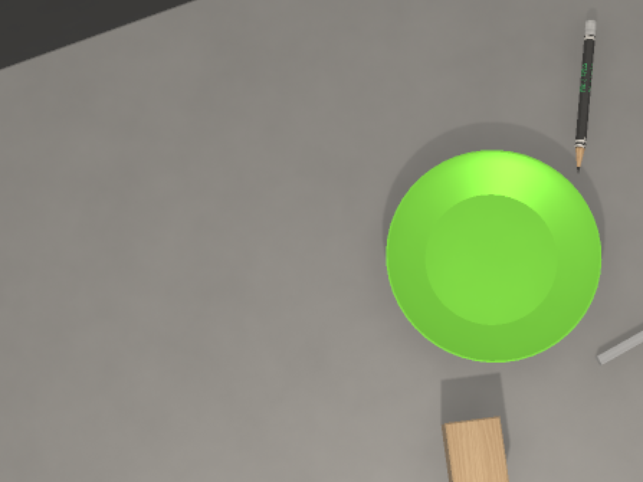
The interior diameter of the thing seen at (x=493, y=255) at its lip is 185 millimeters.
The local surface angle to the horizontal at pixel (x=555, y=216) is 28 deg.
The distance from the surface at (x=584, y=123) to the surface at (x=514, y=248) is 129 millimeters.
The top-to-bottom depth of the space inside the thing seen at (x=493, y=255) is 21 millimeters.
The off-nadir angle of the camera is 10 deg.
